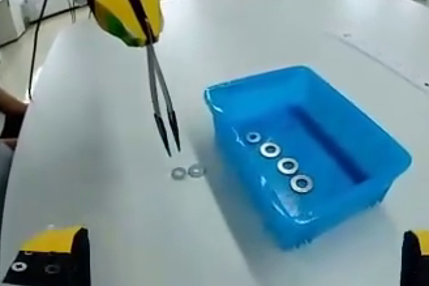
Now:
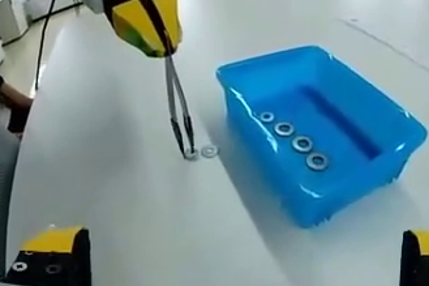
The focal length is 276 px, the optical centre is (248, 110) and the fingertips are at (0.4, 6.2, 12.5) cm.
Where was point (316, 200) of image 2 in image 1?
[298, 224]
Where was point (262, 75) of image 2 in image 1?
[251, 95]
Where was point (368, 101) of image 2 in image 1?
[354, 124]
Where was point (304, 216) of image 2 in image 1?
[286, 238]
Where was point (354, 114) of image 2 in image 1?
[340, 136]
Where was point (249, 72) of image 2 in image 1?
[238, 92]
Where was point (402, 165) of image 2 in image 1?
[386, 189]
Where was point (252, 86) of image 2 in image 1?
[240, 107]
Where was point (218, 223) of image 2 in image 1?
[202, 243]
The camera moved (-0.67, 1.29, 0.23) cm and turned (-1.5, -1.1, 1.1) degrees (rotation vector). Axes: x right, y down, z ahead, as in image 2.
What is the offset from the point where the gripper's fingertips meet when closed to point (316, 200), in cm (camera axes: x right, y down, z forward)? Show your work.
Match in image 1: (298, 224)
Lens distortion: too large to triangulate
Estimated depth: about 15.4 cm
Right of the camera: about 4.0 cm
Down from the camera: about 5.3 cm
From the fingertips = (right, down, depth) - fingertips = (4.0, 5.3, 15.4) - (0.4, 6.2, 12.5) = (3.6, -0.9, 2.9) cm
Would closing now pinch that exact spot? no
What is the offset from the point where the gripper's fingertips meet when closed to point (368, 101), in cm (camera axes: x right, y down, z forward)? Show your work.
Match in image 1: (354, 124)
Lens distortion: too large to triangulate
Estimated depth: about 24.0 cm
Right of the camera: about 11.2 cm
Down from the camera: about -0.8 cm
From the fingertips = (right, down, depth) - fingertips = (11.2, -0.8, 24.0) - (0.4, 6.2, 12.5) = (10.8, -7.0, 11.5) cm
Would closing now pinch that exact spot? no
